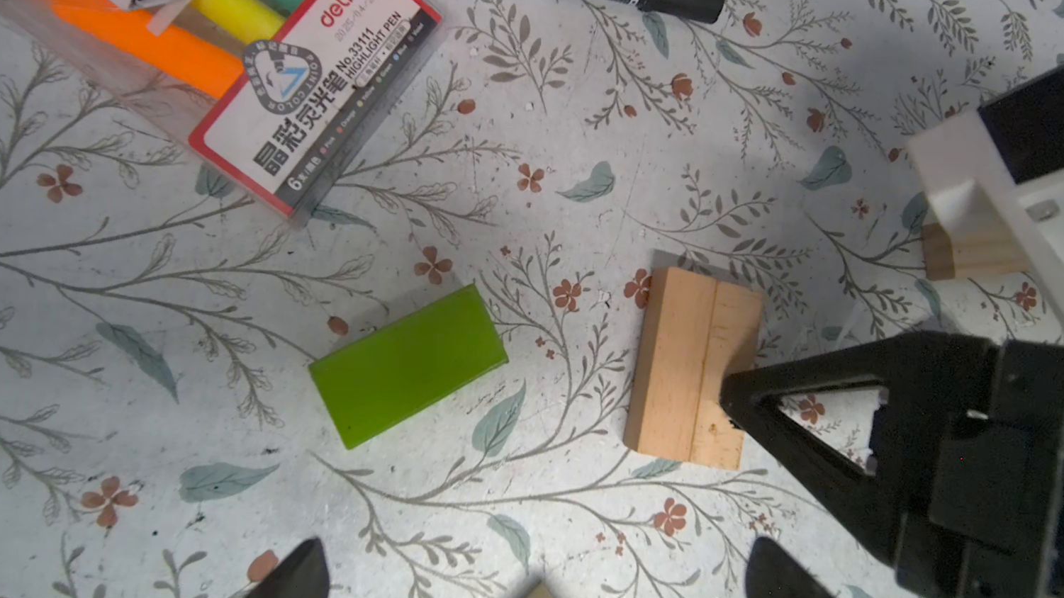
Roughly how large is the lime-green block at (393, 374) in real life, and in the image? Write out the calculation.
Actual span ~ 6.0 cm
Edge pixels: (327, 408), (492, 325)
Span in pixels = sqrt((492 - 327)**2 + (408 - 325)**2) = 185 px
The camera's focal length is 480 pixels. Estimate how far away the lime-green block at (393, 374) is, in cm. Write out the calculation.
Depth = focal length * actual span / span in pixels = 480 * 6.0 / 185 = 15.6 cm
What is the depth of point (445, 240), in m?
0.197
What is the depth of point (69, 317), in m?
0.164
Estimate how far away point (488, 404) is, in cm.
19.8
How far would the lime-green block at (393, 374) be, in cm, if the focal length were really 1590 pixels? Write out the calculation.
Depth = focal length * actual span / span in pixels = 1590 * 6.0 / 185 = 51.6 cm
